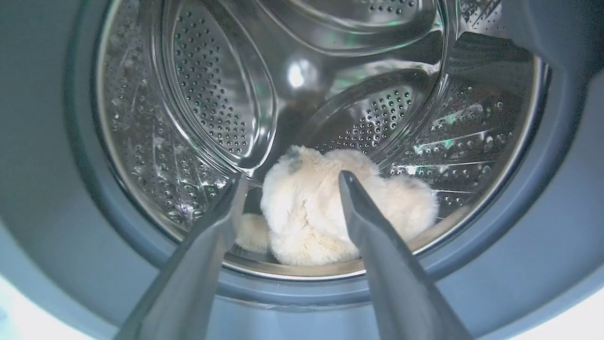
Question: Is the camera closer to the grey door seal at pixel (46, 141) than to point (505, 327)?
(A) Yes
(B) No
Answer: (A) Yes

